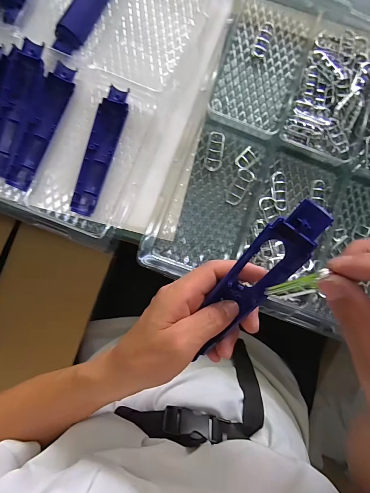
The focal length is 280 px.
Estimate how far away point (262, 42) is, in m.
0.39
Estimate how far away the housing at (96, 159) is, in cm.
35.8
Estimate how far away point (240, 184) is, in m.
0.37
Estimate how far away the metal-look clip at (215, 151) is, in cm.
37.3
